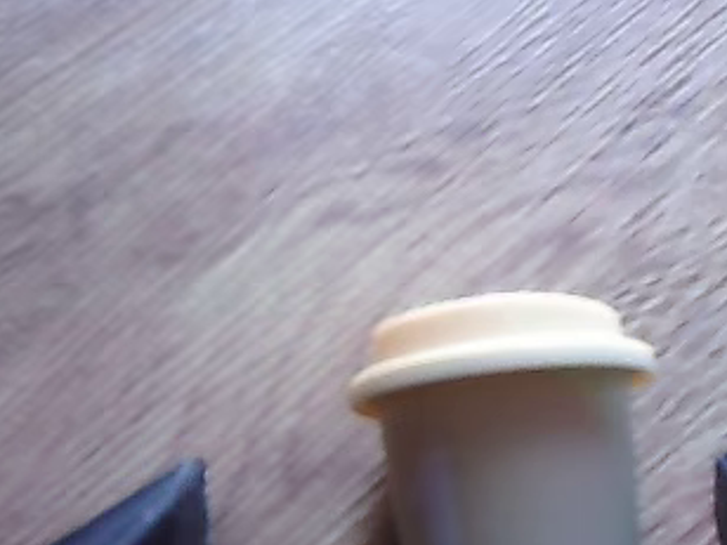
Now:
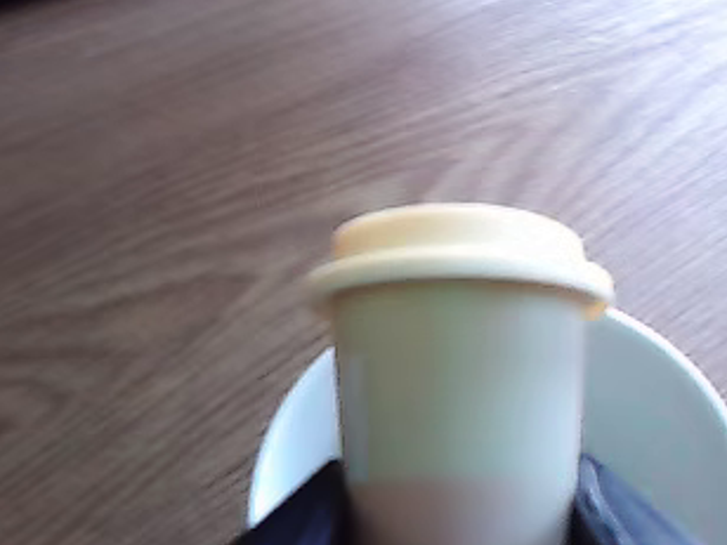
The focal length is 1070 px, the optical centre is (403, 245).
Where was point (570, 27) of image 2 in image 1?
out of view
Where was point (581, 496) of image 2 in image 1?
on the gripper
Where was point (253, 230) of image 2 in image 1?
out of view
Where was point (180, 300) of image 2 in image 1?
out of view
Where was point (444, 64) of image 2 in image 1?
out of view
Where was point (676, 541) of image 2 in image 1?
on the gripper
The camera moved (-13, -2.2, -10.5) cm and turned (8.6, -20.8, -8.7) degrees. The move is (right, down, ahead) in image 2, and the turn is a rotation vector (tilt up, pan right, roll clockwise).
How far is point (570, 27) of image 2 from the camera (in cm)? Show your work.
In image 1: out of view, so can't triangulate
Depth by eye ≈ 36.0 cm
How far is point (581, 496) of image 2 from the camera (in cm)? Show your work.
In image 1: it moves with the camera, so can't triangulate
Depth by eye ≈ 11.7 cm
